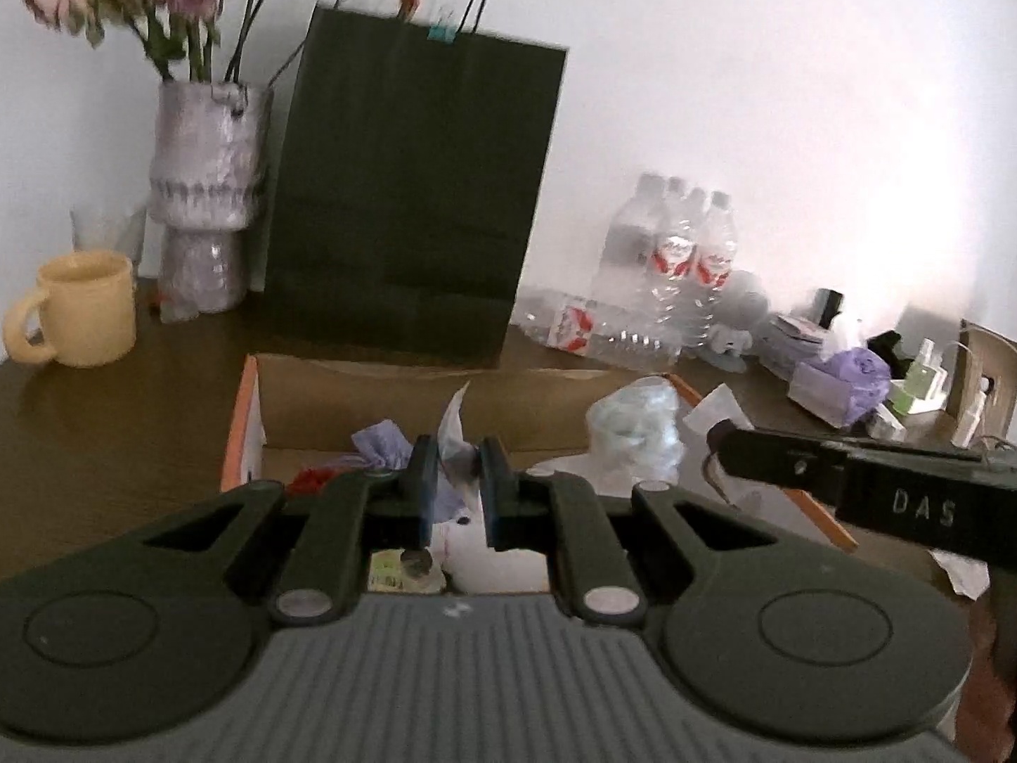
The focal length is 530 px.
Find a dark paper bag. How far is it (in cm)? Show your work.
Position in the image: (414, 187)
Opposite edges: (277, 173), (532, 222)
Span in pixels = √((532 - 277)² + (222 - 173)²) = 260 px
Actual span ≈ 25.3 cm
Depth = focal length × actual span / span in pixels = 530 × 25.3 / 260 = 51.6 cm
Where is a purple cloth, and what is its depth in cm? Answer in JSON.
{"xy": [379, 442], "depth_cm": 31.0}
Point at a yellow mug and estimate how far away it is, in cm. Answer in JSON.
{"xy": [76, 310], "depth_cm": 35.2}
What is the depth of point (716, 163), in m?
0.63
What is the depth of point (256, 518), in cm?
7.9
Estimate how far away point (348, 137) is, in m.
0.47
